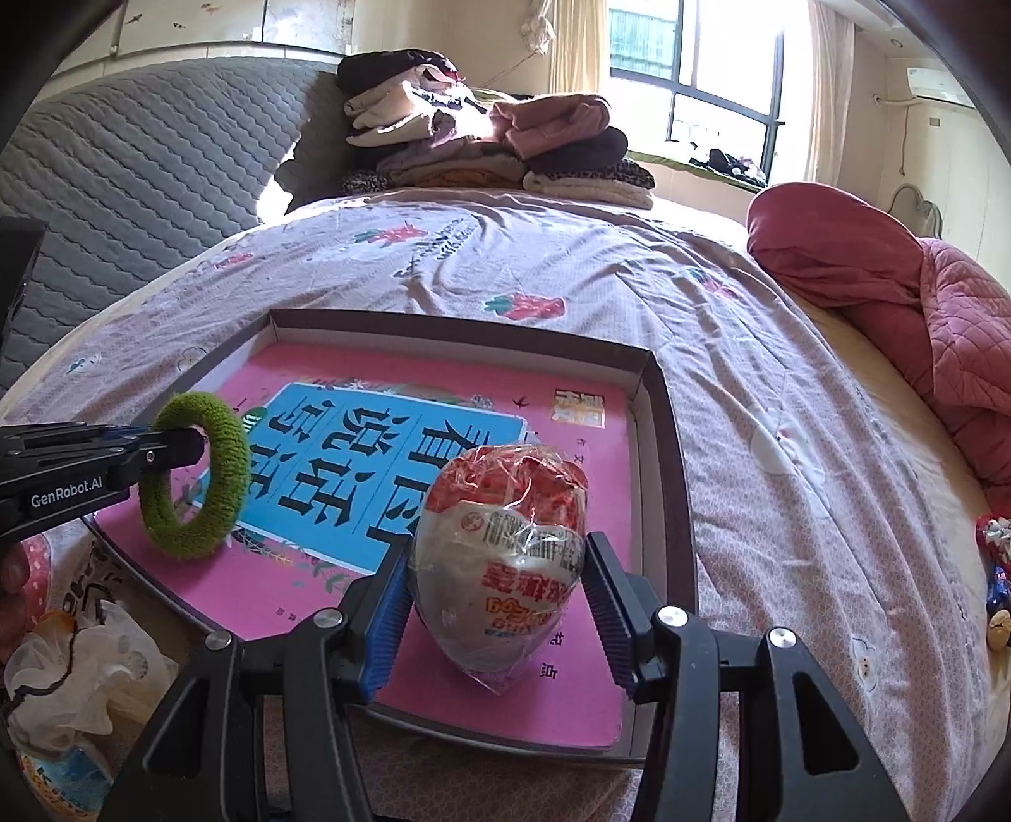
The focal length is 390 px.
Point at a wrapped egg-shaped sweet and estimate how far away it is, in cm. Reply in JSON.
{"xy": [506, 557], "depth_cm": 9.2}
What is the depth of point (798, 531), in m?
0.156
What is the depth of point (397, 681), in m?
0.112
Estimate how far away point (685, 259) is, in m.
0.460
